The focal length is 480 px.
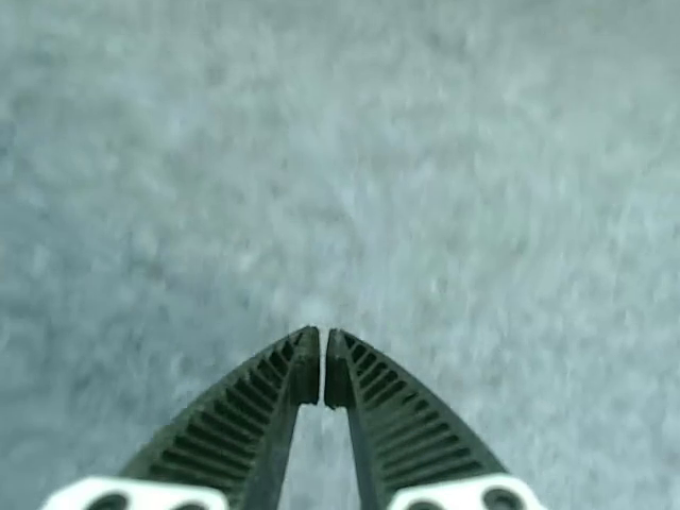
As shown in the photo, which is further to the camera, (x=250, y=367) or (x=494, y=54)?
(x=494, y=54)

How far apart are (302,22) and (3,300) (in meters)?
0.16

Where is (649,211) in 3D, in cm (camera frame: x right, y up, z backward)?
(13.4, 2.0, -21.6)

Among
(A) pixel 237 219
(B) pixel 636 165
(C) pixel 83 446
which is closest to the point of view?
(C) pixel 83 446

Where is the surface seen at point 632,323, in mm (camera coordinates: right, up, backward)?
(113, -27, -194)

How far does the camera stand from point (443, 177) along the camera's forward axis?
200 millimetres

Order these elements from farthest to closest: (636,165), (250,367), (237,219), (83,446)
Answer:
(636,165) → (237,219) → (83,446) → (250,367)

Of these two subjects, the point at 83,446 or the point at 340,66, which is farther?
the point at 340,66

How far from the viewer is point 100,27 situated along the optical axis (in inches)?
7.68

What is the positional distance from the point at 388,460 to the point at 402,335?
8.9 cm

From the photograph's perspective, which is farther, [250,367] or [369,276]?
[369,276]

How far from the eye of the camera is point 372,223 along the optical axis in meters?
0.19

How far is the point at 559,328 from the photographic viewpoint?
186mm

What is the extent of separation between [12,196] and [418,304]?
146mm

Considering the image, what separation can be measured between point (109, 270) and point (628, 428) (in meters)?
0.19

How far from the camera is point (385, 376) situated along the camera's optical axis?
10.6 centimetres

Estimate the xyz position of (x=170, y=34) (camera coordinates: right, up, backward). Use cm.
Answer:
(-7.5, 9.2, -20.0)

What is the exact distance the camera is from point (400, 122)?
0.21m

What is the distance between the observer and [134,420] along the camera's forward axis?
14.6cm

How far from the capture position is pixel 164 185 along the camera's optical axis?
0.17m

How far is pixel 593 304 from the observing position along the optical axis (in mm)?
193

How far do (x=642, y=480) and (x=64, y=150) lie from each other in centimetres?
23.9

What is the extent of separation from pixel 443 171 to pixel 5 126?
16.5cm
